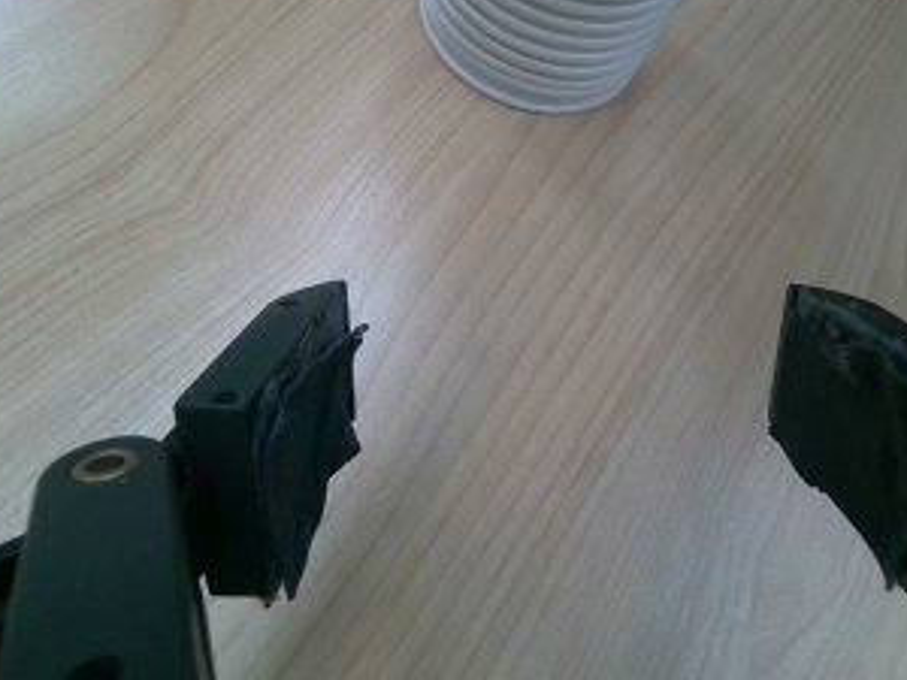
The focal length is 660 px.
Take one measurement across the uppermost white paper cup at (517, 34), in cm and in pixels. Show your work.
Real size ≈ 6.7 cm
Endpoints: (427, 34), (660, 34)
Size in the image = 660 − 427 = 233 px
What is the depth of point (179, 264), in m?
0.155
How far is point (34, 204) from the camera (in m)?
0.152
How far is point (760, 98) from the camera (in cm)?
21.9
